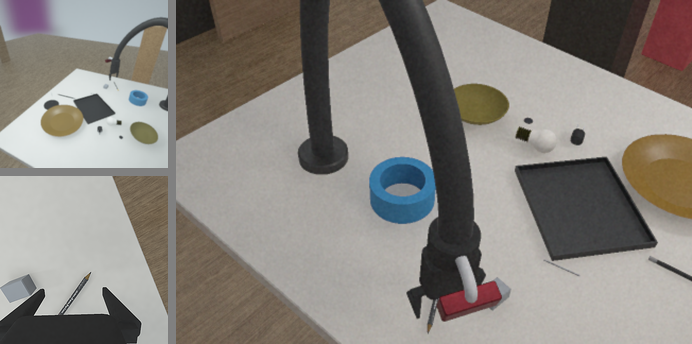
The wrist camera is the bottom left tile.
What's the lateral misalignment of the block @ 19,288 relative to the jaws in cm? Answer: 8.2 cm left, approximately.
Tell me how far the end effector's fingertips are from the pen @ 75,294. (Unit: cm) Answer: About 4.4 cm.
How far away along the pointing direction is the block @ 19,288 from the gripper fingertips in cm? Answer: It's 1.9 cm.
